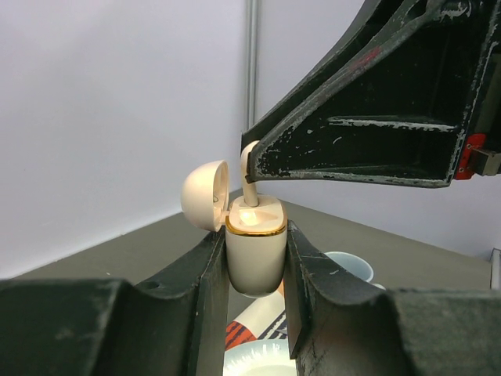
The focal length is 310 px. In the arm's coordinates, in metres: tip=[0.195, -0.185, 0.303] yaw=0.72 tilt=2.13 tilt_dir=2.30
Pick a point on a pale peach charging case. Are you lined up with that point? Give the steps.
Pale peach charging case: at (254, 221)
Going straight down, the gripper lands at: (256, 227)
Gap right in the picture ≈ -0.001 m
Gap up in the picture ≈ -0.024 m
Picture right, in the arm's axes = (cos(yaw), sin(yaw)) = (cos(0.72), sin(0.72)) = (0.752, 0.659)
Picture up, in the arm's axes = (-sin(yaw), cos(yaw)) = (-0.659, 0.752)
Move = gap right × picture right + gap up × picture up = -0.001 × (0.752, 0.659) + (-0.024) × (-0.659, 0.752) = (0.015, -0.019) m
Goal = tip + move = (0.195, -0.185) + (0.015, -0.019) = (0.210, -0.204) m
Length of the move = √(0.015² + (-0.019)²) = 0.024 m
Lined up (within 0.02 m)? 0.024 ≥ 0.02, so no
